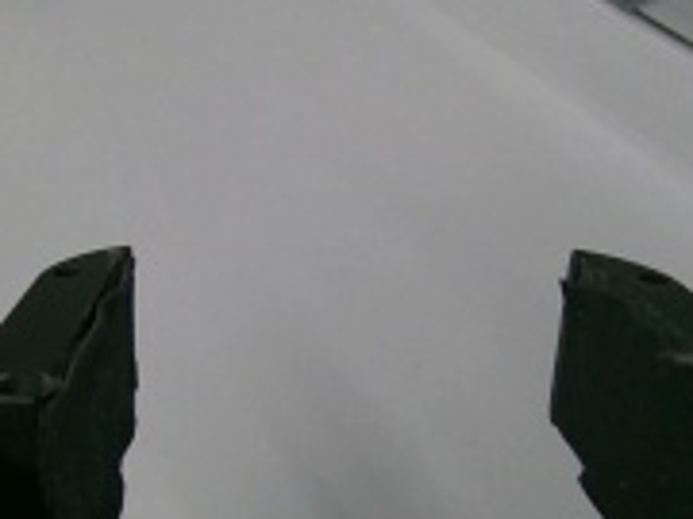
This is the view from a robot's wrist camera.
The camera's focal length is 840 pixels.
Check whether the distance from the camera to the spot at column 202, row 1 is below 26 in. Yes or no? yes
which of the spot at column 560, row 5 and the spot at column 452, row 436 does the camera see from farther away the spot at column 560, row 5
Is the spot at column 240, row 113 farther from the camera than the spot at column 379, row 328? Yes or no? yes
